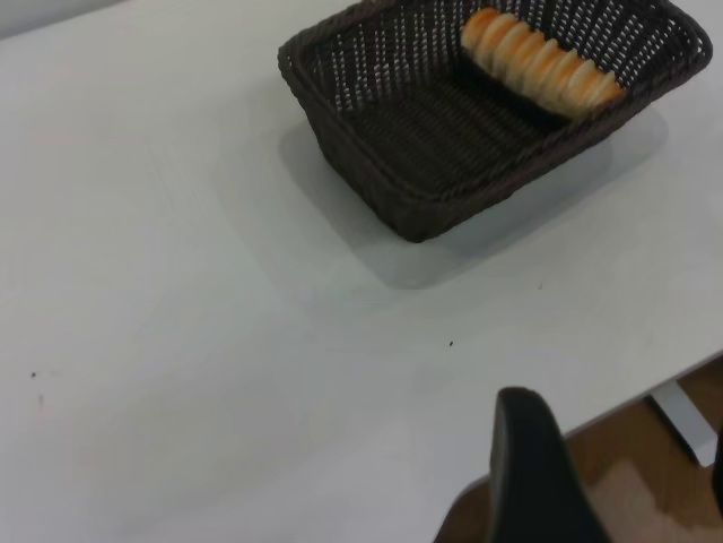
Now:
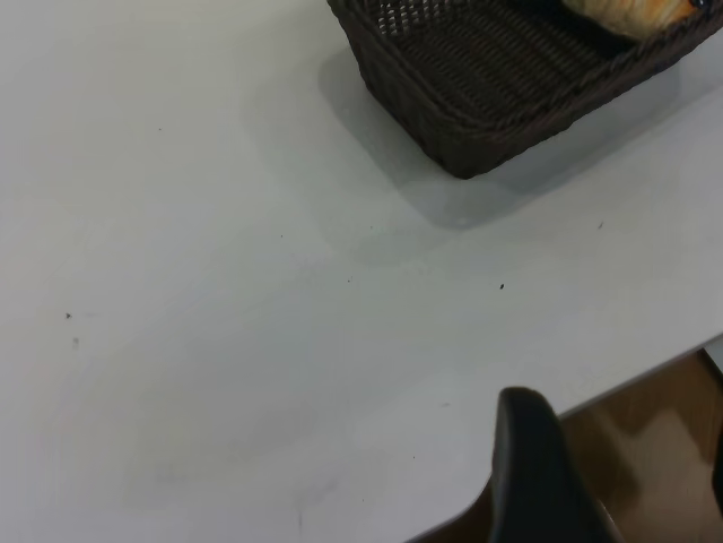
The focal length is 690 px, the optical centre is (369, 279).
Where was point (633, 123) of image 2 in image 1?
[568, 193]
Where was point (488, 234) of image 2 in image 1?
[438, 295]
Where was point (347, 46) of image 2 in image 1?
[305, 120]
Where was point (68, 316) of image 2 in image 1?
[33, 375]
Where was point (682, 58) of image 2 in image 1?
[612, 134]
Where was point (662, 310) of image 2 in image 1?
[598, 365]
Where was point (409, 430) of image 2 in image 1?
[364, 483]
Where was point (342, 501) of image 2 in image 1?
out of view
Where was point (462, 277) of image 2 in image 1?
[414, 335]
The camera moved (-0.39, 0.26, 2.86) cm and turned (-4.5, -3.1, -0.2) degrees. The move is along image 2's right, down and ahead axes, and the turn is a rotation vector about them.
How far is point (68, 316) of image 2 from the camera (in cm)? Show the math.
Same point in image 1: (33, 375)
Lens distortion: small
Without the rotation = (33, 375) rotated by (4.5, 3.1, 0.2) degrees = (80, 318)
Shift in x = 80 - 68 = 12 px
Pixels from centre = 80 - 369 = -289 px
Depth = (focal length × move right - pixels from centre × move ahead) / shift = (690 × (-0.39) - (-289) × 2.86) / 12 = (-269.1 - (-826.54)) / 12 = 557.44 / 12 = 46.5 cm
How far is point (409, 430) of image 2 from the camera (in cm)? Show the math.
Same point in image 1: (364, 483)
Lens distortion: small
Without the rotation = (364, 483) rotated by (4.5, 3.1, 0.2) degrees = (400, 426)
Shift in x = 400 - 409 = -9 px, too small to triangulate
Depth by eye ≈ 42.9 cm
